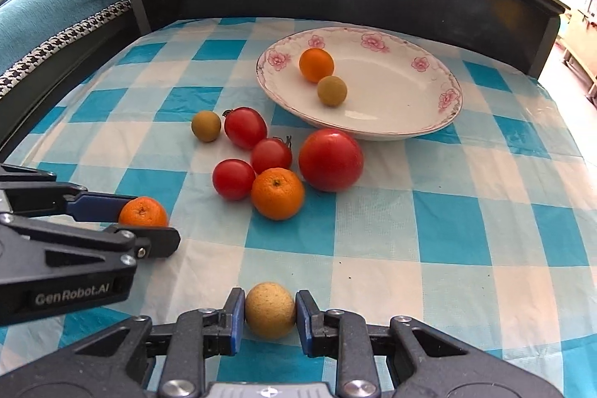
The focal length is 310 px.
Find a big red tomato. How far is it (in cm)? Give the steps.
Location: (331, 160)
Opposite edges: (304, 143), (357, 179)
Apparent size = √((357 − 304)² + (179 − 143)²) = 64 px
True size ≈ 4.1 cm
Distance = focal length × true size ÷ apparent size = 310 × 4.1 ÷ 64 = 19.9 cm
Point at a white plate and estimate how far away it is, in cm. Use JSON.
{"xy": [402, 93], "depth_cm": 25.0}
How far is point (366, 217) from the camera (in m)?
0.196
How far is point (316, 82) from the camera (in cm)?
26.0
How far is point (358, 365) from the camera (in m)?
0.066
